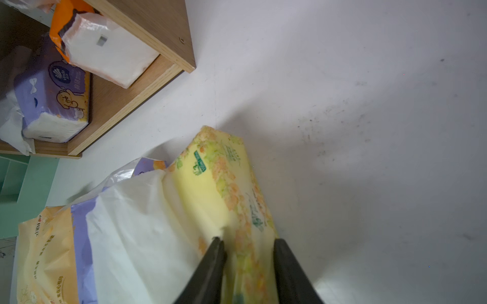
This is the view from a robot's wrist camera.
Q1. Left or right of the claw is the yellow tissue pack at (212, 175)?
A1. From what I can see, left.

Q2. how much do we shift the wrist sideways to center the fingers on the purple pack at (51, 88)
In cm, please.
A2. That's 27.2 cm to the left.

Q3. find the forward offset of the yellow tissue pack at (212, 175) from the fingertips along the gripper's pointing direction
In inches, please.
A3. Around 0.7 in to go.

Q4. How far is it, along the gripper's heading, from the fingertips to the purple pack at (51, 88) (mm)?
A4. About 186 mm along the axis.

